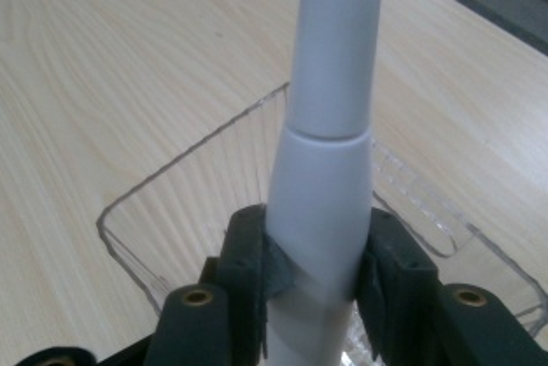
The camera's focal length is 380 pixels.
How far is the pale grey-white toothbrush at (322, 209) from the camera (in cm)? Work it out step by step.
Physical size ≈ 2.3 cm
Edge pixels: (266, 207), (370, 211)
Size in pixels = sqrt((370 - 266)^2 + (211 - 207)^2) = 104 px
Distance = focal length * physical size / size in pixels = 380 * 2.3 / 104 = 8.4 cm
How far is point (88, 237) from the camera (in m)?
0.241
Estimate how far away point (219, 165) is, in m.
0.148
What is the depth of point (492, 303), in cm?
6.7
